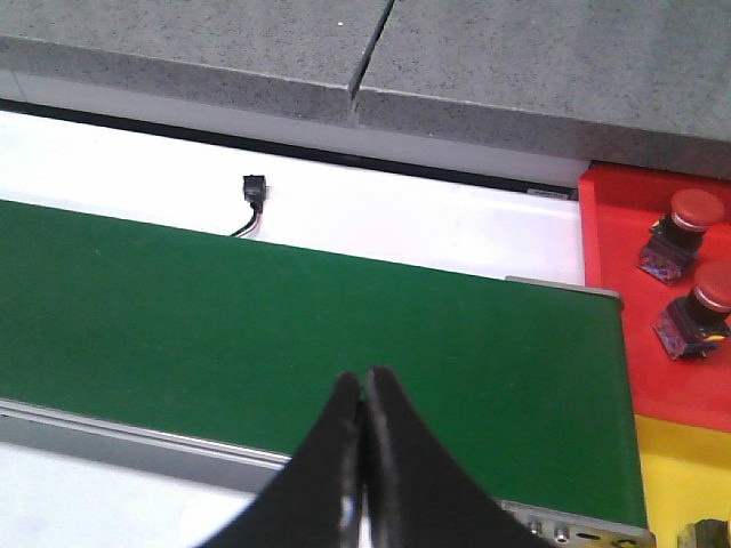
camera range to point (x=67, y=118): 0.617 m
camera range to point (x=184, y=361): 0.339 m
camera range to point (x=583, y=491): 0.295 m
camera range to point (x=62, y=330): 0.352 m
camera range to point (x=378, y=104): 0.496 m
